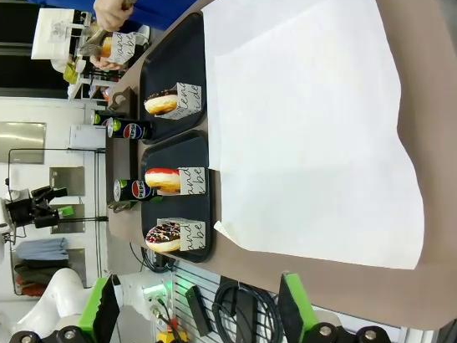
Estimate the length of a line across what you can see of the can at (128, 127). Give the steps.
True size ≈ 11.8 cm
Opposite edges: (106, 127), (151, 129)
Size in the image = √((151 - 106)² + (129 - 127)²) = 45 px
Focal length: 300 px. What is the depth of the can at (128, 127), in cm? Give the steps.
Depth = focal length × true size / size in the image = 300 × 11.8 / 45 = 78.7 cm
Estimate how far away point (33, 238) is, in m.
3.543
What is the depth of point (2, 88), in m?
3.262
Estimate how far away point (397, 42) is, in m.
0.245
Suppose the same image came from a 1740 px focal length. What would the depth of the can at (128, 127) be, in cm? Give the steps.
Depth = focal length × true size / size in the image = 1740 × 11.8 / 45 = 456.3 cm
